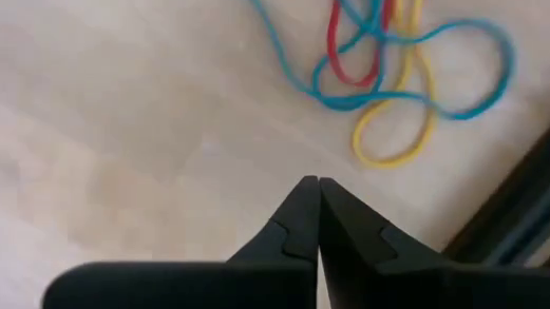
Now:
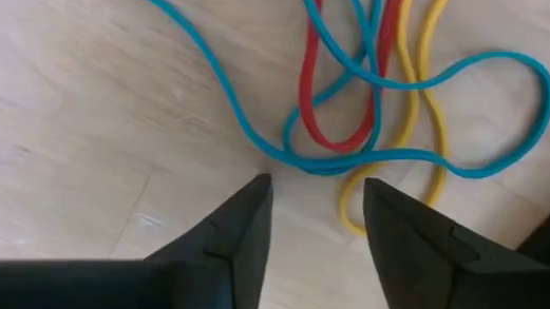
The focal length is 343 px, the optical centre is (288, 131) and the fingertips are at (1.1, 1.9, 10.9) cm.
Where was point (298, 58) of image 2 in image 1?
[326, 20]
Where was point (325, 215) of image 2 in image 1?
[341, 147]
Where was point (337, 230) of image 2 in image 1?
[348, 161]
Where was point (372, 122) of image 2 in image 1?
[377, 70]
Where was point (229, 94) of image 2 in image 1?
[276, 47]
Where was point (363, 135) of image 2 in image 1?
[371, 79]
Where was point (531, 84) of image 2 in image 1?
[497, 50]
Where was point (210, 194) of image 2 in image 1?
[257, 124]
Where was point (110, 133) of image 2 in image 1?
[191, 72]
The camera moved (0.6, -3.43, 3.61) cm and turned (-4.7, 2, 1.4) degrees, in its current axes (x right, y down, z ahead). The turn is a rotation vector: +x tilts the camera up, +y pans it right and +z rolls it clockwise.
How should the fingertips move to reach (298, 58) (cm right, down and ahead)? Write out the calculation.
Same point in image 1: (326, 20)
Lens distortion: small
Without the rotation = (326, 20) rotated by (4.7, -2, -1.4) degrees = (312, -12)
Shift in y = -12 - 58 = -70 px
Pixels from centre = -12 - 131 = -143 px
Depth = (focal length * move down - pixels from centre * move ahead) / shift = (343 * (-3.43) - (-143) * 3.61) / (-70) = (-1176.49 - (-516.23)) / (-70) = -660.26 / (-70) = 9.4 cm
Right of the camera = (x - centre x) * depth / focal length = (298 - 288) * 9.4 / 343 = 0.3 cm
Down from the camera = (y - centre y) * depth / focal length = (58 - 131) * 9.4 / 343 = -2.0 cm
From the fingertips = (right, down, depth) - fingertips = (0.3, -2.0, 9.4) - (1.1, 1.9, 10.9) = (-0.8, -3.9, -1.5) cm
Between the fingers? no
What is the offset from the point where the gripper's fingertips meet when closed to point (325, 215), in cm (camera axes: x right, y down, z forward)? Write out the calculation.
Same point in image 1: (341, 147)
Lens distortion: small
Without the rotation = (341, 147) rotated by (4.7, -2, -1.4) degrees = (329, 118)
Shift in y = 118 - 215 = -97 px
Pixels from centre = 118 - 131 = -13 px
Depth = (focal length * move down - pixels from centre * move ahead) / shift = (343 * (-3.43) - (-13) * 3.61) / (-97) = (-1176.49 - (-46.93)) / (-97) = -1129.56 / (-97) = 11.6 cm
Right of the camera = (x - centre x) * depth / focal length = (325 - 288) * 11.6 / 343 = 1.3 cm
Down from the camera = (y - centre y) * depth / focal length = (215 - 131) * 11.6 / 343 = 2.8 cm
From the fingertips = (right, down, depth) - fingertips = (1.3, 2.8, 11.6) - (1.1, 1.9, 10.9) = (0.2, 0.9, 0.7) cm
Between the fingers? maybe
